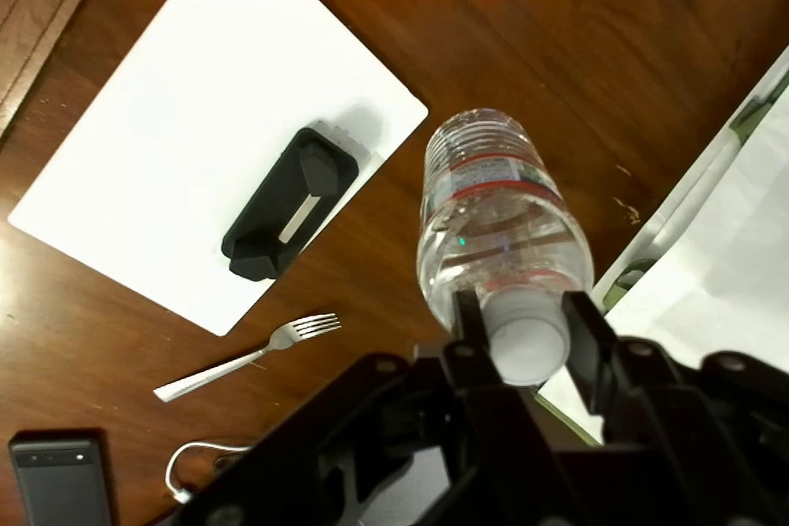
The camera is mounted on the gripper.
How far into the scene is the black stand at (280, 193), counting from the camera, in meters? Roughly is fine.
0.46 meters.

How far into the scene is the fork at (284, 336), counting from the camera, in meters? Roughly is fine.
0.55 meters.

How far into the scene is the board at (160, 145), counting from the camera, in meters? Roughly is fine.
0.43 meters.

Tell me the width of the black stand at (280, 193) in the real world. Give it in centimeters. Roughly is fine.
6 centimeters.

